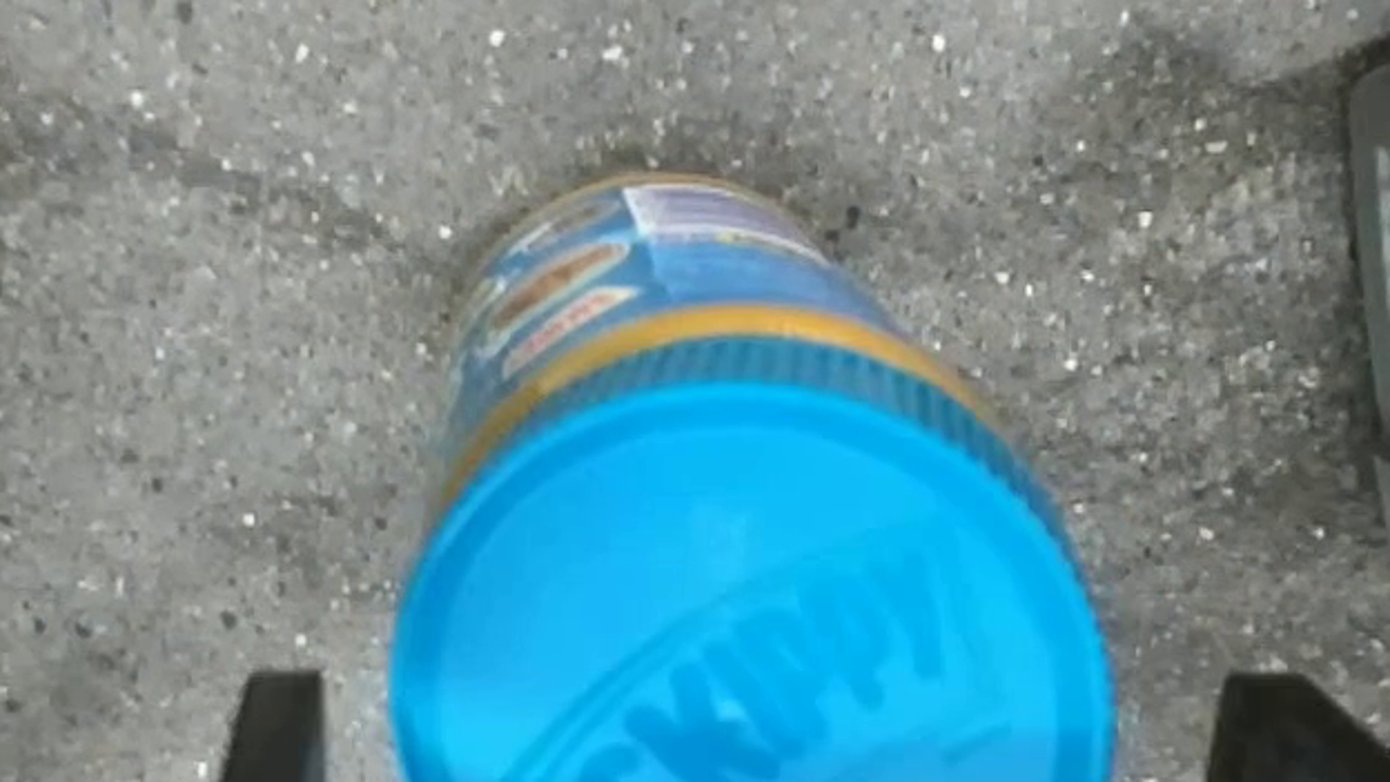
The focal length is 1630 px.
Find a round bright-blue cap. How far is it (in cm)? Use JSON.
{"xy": [754, 705], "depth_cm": 16.1}
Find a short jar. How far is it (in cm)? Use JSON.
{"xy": [609, 268], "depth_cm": 20.7}
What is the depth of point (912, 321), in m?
0.28
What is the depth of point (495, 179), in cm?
27.2
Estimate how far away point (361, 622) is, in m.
0.30
